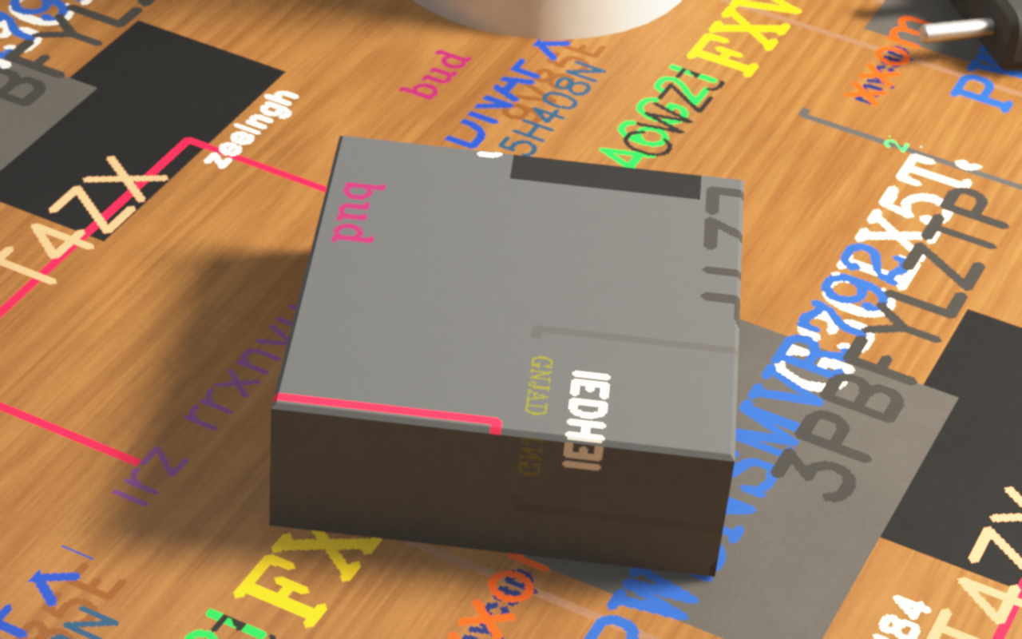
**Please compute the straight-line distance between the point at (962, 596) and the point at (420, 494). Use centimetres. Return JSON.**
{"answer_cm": 9.6}

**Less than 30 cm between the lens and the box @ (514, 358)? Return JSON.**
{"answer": false}

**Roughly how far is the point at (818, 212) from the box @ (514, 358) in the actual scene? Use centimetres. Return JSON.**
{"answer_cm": 11.2}

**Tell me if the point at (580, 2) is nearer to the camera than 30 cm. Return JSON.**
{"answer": false}

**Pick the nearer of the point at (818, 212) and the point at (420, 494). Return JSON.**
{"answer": "point at (420, 494)"}

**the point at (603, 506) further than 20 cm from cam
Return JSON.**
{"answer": true}

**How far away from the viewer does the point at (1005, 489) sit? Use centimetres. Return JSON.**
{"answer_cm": 46.5}

